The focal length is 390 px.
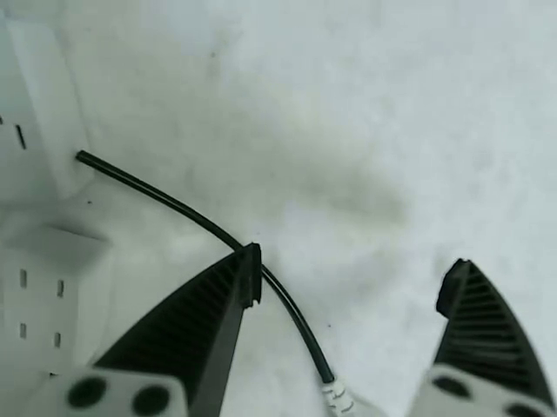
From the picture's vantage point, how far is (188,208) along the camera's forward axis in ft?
0.519

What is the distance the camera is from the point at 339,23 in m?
0.131

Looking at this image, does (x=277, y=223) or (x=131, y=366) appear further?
(x=277, y=223)

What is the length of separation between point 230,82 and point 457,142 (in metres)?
0.087

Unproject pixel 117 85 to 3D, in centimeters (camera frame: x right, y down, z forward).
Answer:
(-5.7, -4.4, 14.6)

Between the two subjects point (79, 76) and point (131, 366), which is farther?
point (79, 76)

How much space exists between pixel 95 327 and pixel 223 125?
107 millimetres

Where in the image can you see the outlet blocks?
(39, 278)

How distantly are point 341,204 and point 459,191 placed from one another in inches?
1.81

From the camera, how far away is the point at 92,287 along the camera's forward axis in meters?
0.165

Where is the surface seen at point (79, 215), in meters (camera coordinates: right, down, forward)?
(-0.080, 0.004, 0.164)

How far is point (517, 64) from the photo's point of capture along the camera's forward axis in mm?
133

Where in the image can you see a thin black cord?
(175, 204)

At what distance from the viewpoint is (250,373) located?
0.193 meters

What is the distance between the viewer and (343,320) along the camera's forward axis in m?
0.183

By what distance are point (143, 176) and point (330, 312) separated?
0.102 m

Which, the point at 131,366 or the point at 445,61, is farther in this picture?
the point at 445,61

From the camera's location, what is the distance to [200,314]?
99mm

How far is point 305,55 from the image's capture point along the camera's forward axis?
0.451ft
